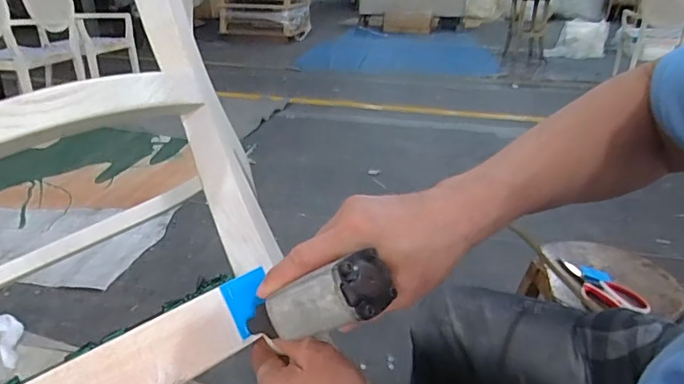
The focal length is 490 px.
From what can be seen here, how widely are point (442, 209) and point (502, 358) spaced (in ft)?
1.13

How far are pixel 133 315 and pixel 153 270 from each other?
7.99 inches

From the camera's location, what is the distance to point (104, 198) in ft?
7.70

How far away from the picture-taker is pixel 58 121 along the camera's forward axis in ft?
1.18

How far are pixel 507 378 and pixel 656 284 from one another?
47.4 cm

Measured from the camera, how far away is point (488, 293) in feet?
2.29

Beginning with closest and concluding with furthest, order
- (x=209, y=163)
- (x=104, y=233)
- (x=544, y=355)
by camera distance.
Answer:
(x=209, y=163), (x=544, y=355), (x=104, y=233)

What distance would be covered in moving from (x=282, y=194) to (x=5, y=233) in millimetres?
1182

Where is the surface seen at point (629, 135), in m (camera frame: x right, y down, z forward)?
(0.230, -0.045, 0.389)

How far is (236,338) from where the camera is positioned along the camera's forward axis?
40.9 cm

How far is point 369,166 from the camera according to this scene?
2.92 metres

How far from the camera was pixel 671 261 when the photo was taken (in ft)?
5.97

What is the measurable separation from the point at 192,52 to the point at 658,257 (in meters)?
1.96

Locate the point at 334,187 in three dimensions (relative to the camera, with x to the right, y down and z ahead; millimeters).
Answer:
(-41, -26, 2619)

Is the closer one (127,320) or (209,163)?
(209,163)

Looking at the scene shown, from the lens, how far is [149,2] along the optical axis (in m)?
0.43

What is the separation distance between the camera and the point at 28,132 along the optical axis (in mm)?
353

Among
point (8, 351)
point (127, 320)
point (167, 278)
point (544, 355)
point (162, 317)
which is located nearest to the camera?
point (162, 317)

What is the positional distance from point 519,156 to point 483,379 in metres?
0.37

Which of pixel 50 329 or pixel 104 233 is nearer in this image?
pixel 104 233

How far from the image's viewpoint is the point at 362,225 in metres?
0.36

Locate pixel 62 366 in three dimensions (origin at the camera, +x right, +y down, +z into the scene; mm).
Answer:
(-203, 127, 354)
